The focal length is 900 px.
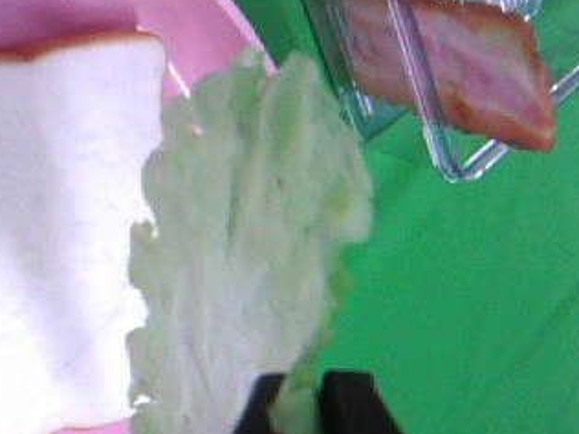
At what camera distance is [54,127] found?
0.706 ft

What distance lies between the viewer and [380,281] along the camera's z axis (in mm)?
340

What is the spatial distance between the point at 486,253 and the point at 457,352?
0.142ft

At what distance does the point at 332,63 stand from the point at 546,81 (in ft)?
0.307

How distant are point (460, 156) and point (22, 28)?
14.1 cm

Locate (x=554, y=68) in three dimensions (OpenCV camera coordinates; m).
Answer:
(0.097, -0.055, 0.331)

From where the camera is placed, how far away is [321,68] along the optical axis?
12.06 inches

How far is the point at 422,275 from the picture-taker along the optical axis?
0.356m

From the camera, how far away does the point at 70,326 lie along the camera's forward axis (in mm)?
229

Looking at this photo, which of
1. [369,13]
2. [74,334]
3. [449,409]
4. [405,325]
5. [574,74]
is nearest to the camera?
[74,334]

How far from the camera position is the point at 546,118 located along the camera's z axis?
233mm

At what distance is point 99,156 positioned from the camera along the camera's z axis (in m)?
0.224

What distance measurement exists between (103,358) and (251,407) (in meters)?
0.138

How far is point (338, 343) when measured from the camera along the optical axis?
0.331 m

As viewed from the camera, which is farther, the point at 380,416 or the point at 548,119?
the point at 548,119

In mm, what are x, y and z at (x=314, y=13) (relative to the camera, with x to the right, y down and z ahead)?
(8, -67, 298)

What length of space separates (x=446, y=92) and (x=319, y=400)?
17.5 cm

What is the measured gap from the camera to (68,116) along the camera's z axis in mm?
218

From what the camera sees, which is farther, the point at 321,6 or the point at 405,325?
the point at 405,325

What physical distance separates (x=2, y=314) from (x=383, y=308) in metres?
0.165

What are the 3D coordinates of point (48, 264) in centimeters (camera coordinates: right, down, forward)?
(-5.8, 1.1, 22.0)

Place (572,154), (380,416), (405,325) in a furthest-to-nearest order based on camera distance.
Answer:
(572,154) > (405,325) > (380,416)
